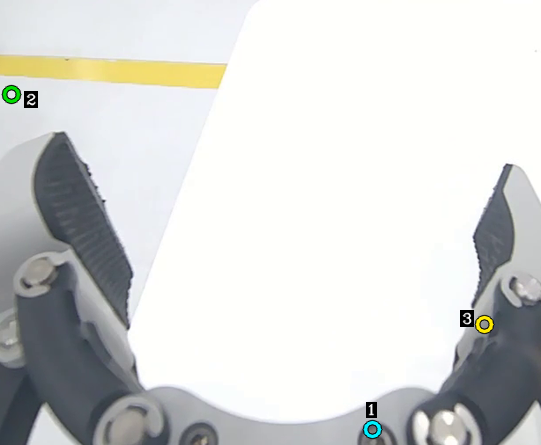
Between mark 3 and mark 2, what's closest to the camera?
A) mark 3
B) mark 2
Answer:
A) mark 3
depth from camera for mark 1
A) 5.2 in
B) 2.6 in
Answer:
B) 2.6 in
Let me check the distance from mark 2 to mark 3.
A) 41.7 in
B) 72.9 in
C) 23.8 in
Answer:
B) 72.9 in
